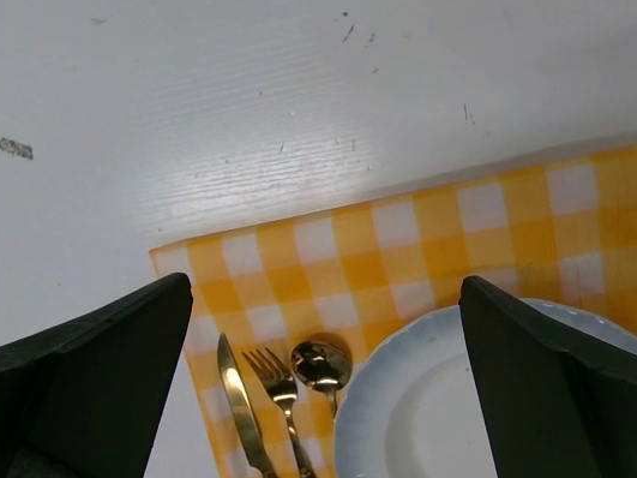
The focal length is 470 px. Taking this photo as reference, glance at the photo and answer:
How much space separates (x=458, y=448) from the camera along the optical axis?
30.7 cm

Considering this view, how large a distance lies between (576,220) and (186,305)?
21.2cm

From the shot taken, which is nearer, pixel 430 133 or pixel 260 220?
pixel 430 133

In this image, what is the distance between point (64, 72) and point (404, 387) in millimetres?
309

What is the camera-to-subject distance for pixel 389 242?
281 mm

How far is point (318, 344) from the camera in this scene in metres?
0.31

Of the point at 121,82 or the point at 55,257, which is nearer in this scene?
the point at 121,82

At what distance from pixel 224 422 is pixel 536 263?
0.24m

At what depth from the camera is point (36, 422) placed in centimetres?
8.3

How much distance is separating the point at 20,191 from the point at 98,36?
13.1 cm

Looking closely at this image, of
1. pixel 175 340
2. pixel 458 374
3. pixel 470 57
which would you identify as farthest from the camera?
pixel 458 374

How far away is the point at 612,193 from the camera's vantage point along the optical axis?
0.801 ft

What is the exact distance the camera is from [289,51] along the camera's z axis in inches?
11.29

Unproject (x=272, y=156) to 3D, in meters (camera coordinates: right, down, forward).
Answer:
(-0.029, -0.053, 0.304)

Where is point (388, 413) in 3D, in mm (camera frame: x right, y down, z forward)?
(43, 107, 290)

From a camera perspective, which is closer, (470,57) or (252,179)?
(470,57)

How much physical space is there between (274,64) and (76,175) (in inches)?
6.57

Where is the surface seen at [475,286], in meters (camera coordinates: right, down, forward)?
(0.044, 0.013, 0.131)

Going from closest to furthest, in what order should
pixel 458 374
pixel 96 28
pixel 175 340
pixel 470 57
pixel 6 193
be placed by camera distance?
pixel 175 340 → pixel 470 57 → pixel 458 374 → pixel 96 28 → pixel 6 193

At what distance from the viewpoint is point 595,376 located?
0.07 m

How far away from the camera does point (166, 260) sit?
1.059ft

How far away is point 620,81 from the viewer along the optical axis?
9.71 inches
